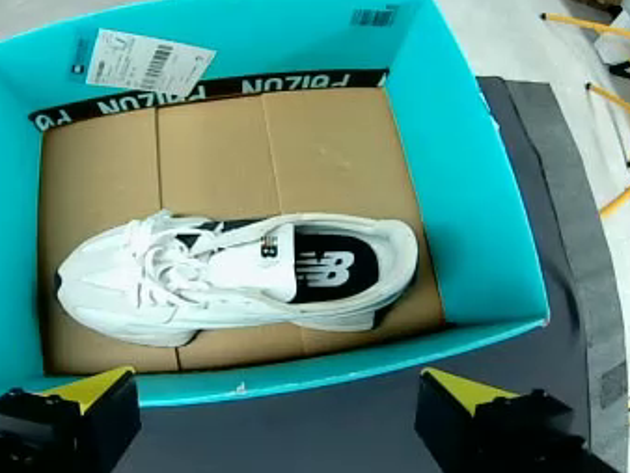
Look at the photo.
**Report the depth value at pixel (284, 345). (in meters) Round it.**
Roughly 0.33 m.

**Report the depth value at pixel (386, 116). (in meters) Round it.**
Roughly 0.41 m.

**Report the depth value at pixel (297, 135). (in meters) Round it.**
Roughly 0.39 m.

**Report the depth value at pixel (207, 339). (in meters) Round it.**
Roughly 0.33 m.

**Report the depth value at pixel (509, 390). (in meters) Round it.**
Roughly 0.36 m.

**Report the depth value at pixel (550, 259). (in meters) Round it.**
Roughly 0.41 m.

